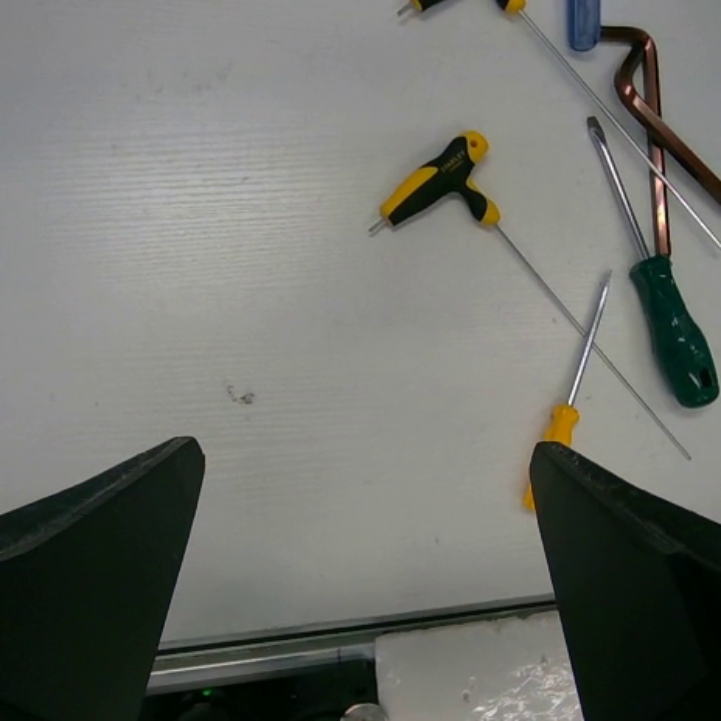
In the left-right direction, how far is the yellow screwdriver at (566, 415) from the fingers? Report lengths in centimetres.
11.4 cm right
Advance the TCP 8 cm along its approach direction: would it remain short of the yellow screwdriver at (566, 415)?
Yep
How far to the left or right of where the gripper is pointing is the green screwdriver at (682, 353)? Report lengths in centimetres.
18.4 cm right
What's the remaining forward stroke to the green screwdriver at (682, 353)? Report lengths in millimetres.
167 mm
